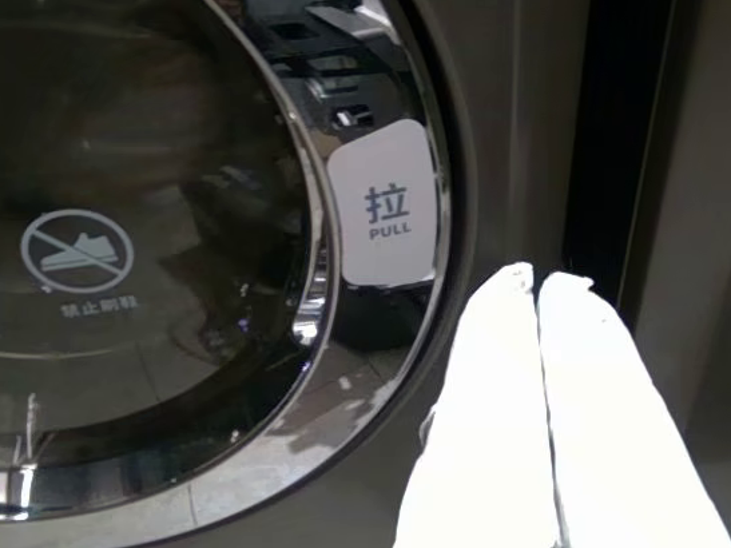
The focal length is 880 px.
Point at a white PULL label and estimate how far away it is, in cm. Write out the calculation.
Location: (380, 167)
Edge pixels: (338, 211), (436, 198)
Apparent size = √((436 − 338)² + (211 − 198)²) = 99 px
Real size ≈ 5.0 cm
Distance = focal length × real size ÷ apparent size = 880 × 5.0 ÷ 99 = 44.4 cm
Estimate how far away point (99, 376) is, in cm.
51.6
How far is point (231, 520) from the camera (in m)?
0.627
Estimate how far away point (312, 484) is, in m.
0.620
